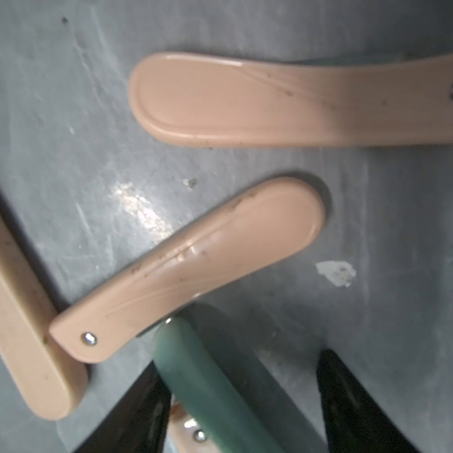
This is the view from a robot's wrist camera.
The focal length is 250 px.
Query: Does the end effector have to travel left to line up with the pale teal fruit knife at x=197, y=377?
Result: Yes
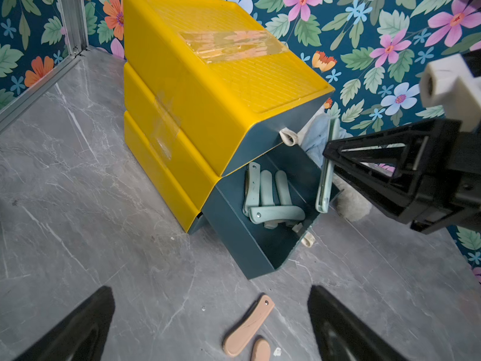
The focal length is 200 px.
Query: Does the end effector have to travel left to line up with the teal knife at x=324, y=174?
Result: No
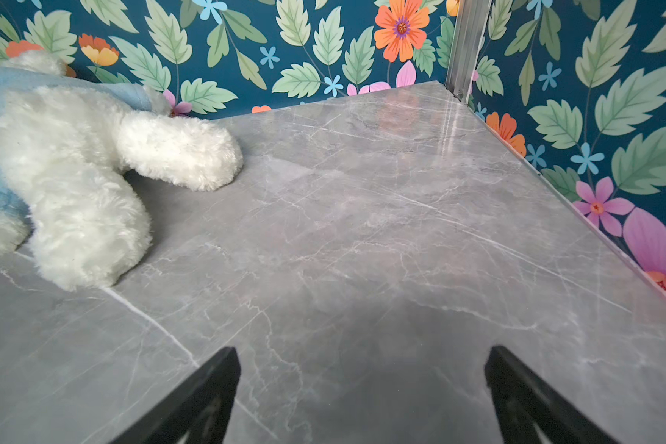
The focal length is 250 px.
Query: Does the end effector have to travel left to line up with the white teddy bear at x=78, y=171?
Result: Yes
